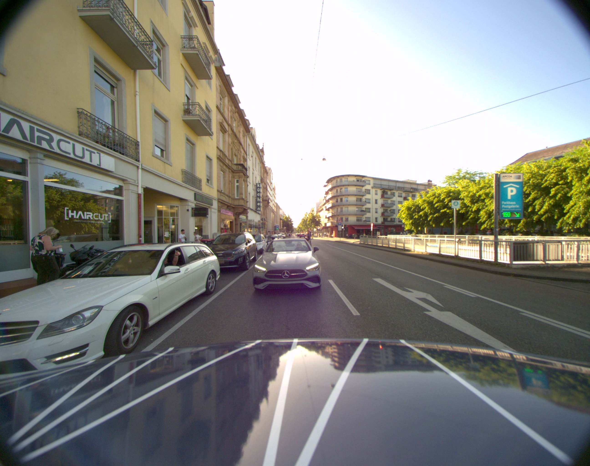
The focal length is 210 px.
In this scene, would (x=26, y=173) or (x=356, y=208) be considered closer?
(x=26, y=173)

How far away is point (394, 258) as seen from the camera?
13.2m

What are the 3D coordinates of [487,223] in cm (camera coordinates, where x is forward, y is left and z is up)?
(2129, -1960, 123)

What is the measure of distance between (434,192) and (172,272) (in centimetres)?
3287

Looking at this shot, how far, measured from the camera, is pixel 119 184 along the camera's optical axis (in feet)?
26.9

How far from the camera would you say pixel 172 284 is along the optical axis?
3.85 metres

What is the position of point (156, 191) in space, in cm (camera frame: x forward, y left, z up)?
(1009, 683, 213)

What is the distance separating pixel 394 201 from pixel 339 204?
21.2 meters

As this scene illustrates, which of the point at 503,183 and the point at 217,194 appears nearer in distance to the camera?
the point at 503,183

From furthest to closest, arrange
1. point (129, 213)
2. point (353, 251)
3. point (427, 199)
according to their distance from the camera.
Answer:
1. point (427, 199)
2. point (353, 251)
3. point (129, 213)

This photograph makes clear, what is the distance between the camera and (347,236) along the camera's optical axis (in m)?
58.9

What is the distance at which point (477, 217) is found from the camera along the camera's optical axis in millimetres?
22441

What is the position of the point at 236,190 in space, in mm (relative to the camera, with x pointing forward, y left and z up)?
(22729, 6579, 4948)

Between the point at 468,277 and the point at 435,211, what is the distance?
77.4 feet

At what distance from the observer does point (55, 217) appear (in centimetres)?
2792

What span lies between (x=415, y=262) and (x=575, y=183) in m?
13.2

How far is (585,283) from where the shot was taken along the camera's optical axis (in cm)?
629

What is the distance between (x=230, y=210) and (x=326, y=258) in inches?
490

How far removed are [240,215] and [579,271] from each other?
24.5 meters

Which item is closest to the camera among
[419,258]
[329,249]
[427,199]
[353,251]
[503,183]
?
[503,183]

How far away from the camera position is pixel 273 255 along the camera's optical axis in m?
7.66

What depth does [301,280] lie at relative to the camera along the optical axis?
17.0 ft

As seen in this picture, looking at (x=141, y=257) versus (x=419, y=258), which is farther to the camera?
(x=419, y=258)
